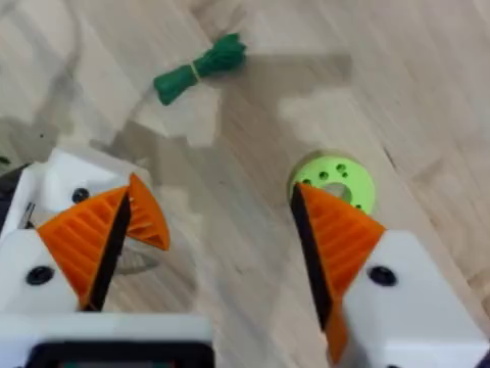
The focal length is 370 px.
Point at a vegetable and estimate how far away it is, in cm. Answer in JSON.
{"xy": [200, 70], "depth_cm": 36.8}
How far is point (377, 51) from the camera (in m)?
0.377
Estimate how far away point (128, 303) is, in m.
0.464
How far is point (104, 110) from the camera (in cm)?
40.5
